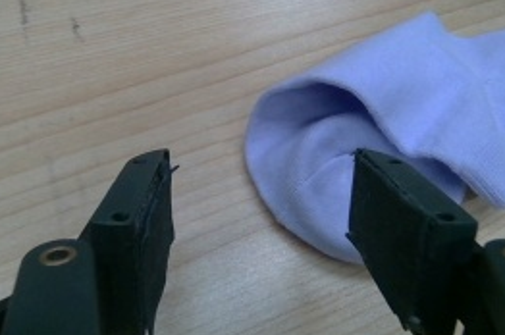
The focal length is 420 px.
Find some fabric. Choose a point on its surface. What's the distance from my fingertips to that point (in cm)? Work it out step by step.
Where the fingertips would meet: pixel (253, 185), depth ≈ 11.4 cm
Fabric: pixel (471, 104), depth ≈ 14.7 cm
Ahead = object depth − fingertip depth = 14.7 − 11.4 = 3.3 cm
Right of the fingertips ≈ 8.0 cm
Down from the fingertips ≈ -2.6 cm
Straight-line distance = √(ahead² + right² + down²) = √(3.3² + 8.0² + (-2.6)²) = 9.0 cm
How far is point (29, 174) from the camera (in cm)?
14.6
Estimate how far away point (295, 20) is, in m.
0.189
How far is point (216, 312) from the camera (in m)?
0.125
